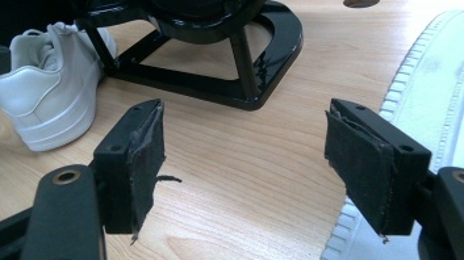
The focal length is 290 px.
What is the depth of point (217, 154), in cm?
26.7
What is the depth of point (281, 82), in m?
0.324
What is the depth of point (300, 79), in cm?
31.9
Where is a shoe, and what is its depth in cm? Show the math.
Location: (44, 92)
Edges: (24, 32), (76, 137)
Size in the image = √((76 − 24)² + (137 − 32)²) = 117 px
Actual size ≈ 13.3 cm
Depth = focal length × actual size ÷ size in the image = 290 × 13.3 ÷ 117 = 33.0 cm
